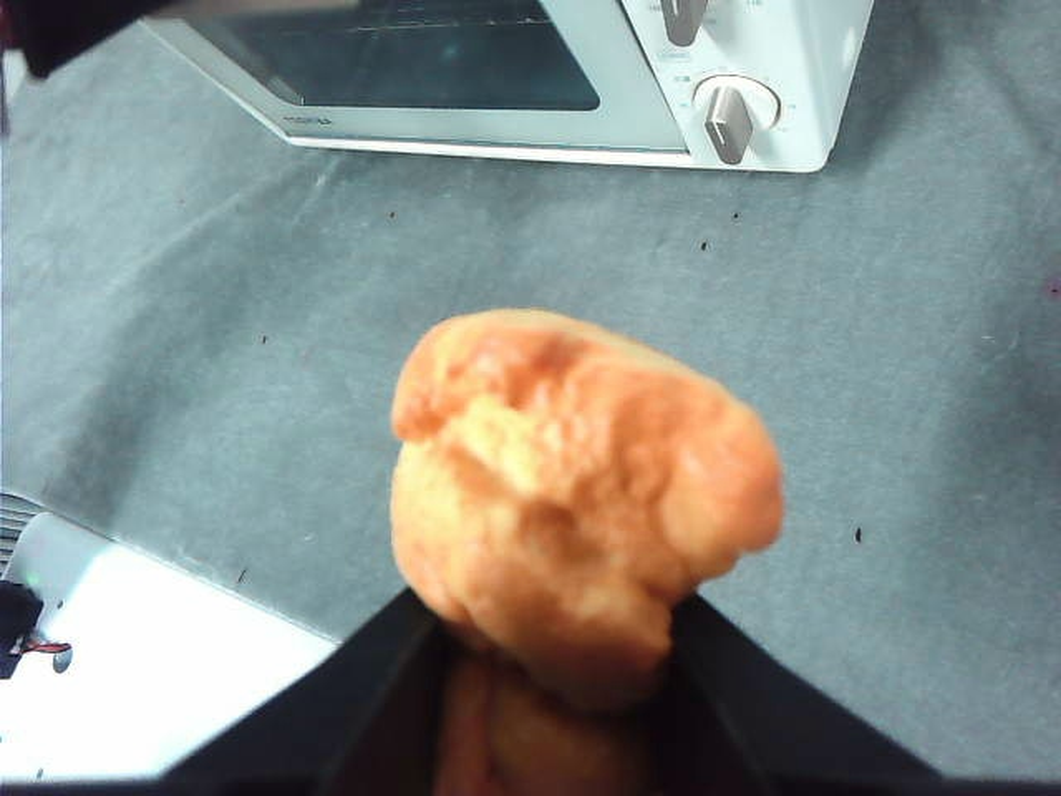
### How wide is the bread located at <581, 476> from the gripper's point of view in centimetres? Use a full sentence.
A gripper closing on the bread located at <581, 476> needs an opening of about 4.4 cm.

### How far is the bread located at <581, 476> from me, looking through this camera in centimetres? Use a full sentence.
The range from the camera to the bread located at <581, 476> is 8.5 cm.

